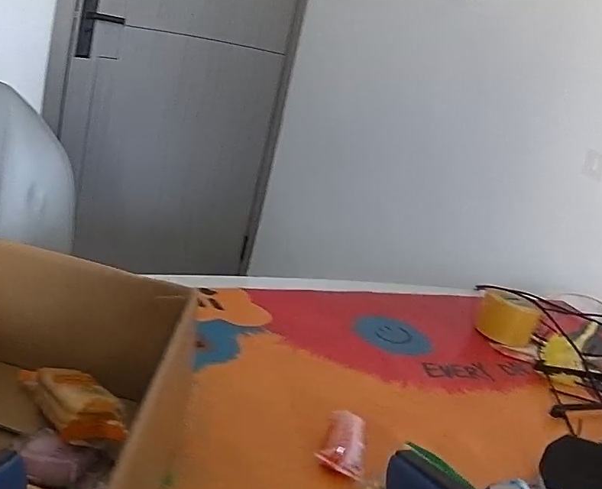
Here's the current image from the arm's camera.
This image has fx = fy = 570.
measured distance the surface at x=464, y=346 to the surface at x=333, y=198 - 118 centimeters
measured distance the surface at x=130, y=442 to the surface at x=43, y=466 - 10 centimeters
measured distance the surface at x=123, y=25 to the surface at x=464, y=294 - 147 centimeters
the surface at x=464, y=294 depth (from camera) - 82 centimeters
